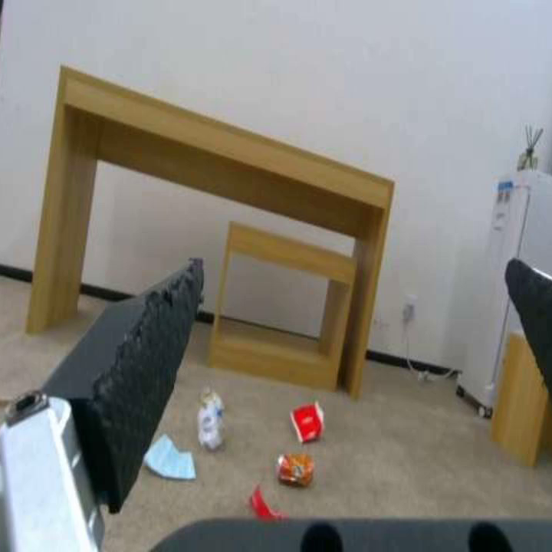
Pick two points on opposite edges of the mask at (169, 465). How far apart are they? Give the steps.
True size ≈ 7.7 cm
Endpoints: (161, 477), (181, 450)
Size in the image = √((181 - 161)² + (477 - 450)²) = 34 px
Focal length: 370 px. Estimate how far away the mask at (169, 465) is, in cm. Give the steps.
Distance = focal length · true size / size in the image = 370 · 7.7 / 34 = 83.8 cm
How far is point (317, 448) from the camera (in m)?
1.186
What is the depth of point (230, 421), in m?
1.186
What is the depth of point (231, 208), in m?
2.091
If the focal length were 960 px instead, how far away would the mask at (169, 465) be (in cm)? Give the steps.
Distance = focal length · true size / size in the image = 960 · 7.7 / 34 = 217.4 cm
